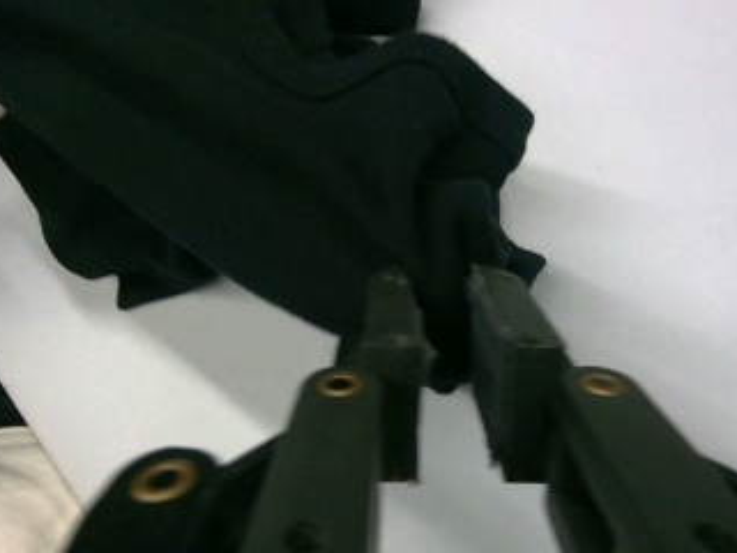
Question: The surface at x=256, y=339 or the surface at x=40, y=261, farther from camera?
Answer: the surface at x=40, y=261

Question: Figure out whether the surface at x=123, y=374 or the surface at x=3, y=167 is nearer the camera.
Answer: the surface at x=123, y=374

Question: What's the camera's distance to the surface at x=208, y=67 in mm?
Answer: 125 mm

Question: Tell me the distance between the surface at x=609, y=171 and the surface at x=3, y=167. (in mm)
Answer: 354 mm

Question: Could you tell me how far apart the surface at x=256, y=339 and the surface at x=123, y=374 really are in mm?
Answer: 58 mm

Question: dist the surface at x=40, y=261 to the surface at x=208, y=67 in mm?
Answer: 192 mm

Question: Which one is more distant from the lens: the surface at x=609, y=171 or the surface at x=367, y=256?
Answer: the surface at x=609, y=171

